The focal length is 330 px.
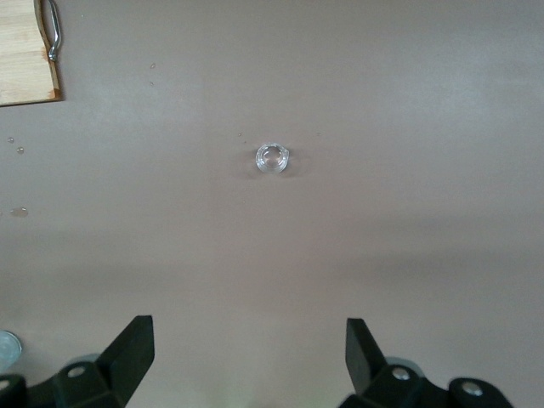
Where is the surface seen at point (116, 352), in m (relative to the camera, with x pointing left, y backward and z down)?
(0.058, -0.119, 0.054)

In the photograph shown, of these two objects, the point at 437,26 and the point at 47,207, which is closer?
the point at 437,26

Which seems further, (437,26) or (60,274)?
(60,274)

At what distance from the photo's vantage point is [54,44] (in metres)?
0.528

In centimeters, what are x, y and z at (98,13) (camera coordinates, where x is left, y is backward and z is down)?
(28.3, -52.3, -30.9)

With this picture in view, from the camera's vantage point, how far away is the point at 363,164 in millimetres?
557

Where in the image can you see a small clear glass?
(273, 158)

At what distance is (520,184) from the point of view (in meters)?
0.558

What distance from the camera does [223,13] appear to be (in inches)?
20.43

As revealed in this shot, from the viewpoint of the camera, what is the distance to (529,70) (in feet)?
1.719

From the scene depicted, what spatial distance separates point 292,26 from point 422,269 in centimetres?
46.9

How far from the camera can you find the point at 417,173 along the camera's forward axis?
21.97 inches

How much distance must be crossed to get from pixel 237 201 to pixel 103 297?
0.316 meters

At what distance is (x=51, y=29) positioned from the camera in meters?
0.524

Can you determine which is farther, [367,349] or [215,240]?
[215,240]

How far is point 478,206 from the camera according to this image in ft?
1.857

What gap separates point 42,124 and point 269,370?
1.982ft

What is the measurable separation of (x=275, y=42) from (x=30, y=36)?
38.9 cm
